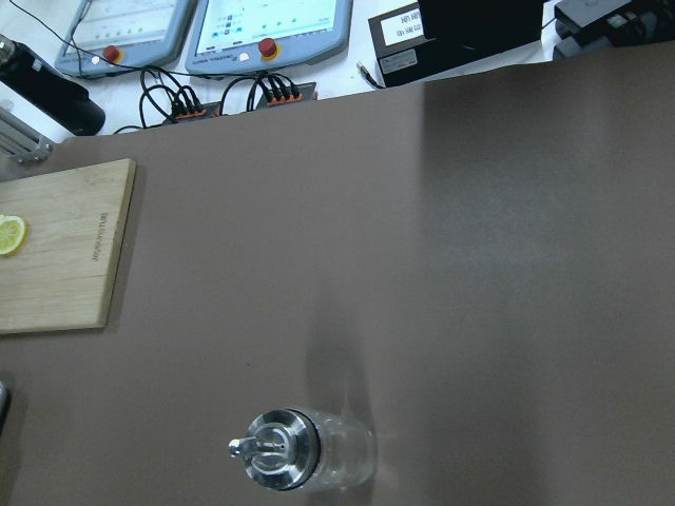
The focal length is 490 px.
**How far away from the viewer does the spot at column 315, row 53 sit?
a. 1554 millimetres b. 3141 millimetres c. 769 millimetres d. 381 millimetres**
c

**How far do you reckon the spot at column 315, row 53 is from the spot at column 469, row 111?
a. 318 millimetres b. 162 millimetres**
a

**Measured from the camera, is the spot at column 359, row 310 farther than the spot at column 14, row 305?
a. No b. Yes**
a

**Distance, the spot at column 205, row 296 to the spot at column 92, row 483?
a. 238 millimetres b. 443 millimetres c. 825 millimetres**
a

